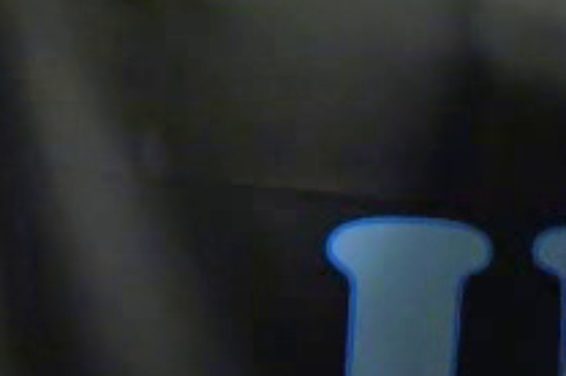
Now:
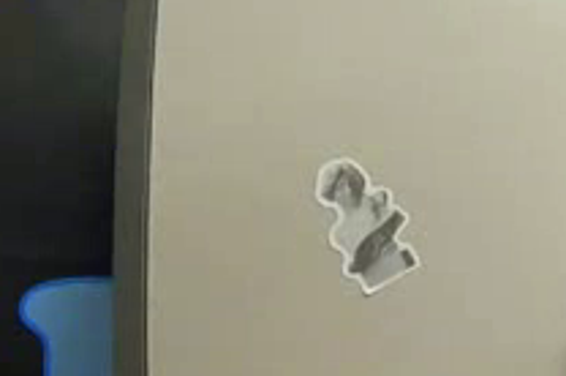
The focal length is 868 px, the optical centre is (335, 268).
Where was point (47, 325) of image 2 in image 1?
[355, 264]
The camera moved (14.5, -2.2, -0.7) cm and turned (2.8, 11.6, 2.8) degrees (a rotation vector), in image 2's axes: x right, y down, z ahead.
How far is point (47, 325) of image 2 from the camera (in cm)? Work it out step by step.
In image 1: (355, 264)
Lens distortion: too large to triangulate
Depth by eye ≈ 86.5 cm
